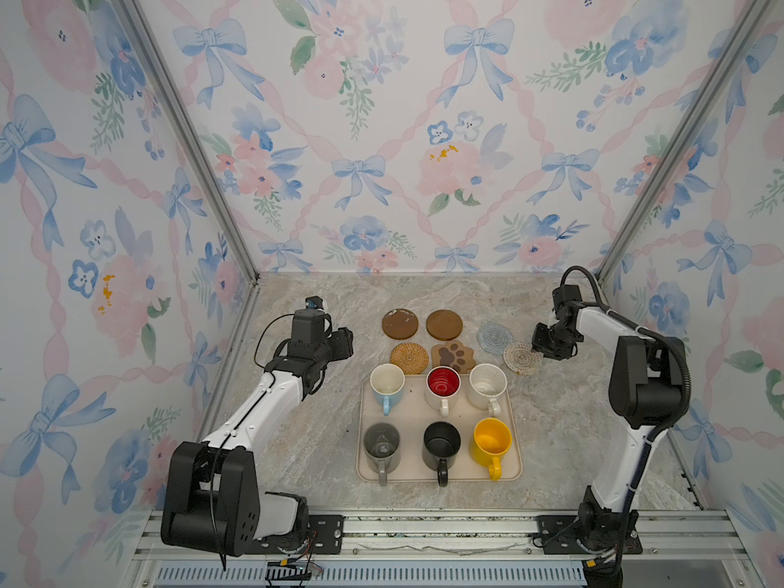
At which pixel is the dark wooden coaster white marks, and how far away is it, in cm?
(399, 324), 110.1 cm
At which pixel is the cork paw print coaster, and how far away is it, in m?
(455, 354), 1.033 m
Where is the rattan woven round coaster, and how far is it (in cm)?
(412, 358), 102.2 cm
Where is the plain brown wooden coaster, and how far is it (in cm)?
(443, 324), 110.5 cm
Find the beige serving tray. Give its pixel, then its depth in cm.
(414, 412), 93.3 cm
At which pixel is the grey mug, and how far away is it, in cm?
(382, 443), 84.2 cm
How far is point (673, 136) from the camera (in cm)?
90.1
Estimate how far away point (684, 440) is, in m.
0.907
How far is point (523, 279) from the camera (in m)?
1.229
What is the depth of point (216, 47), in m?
0.767
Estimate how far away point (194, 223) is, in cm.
93.6
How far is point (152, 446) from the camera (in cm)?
77.8
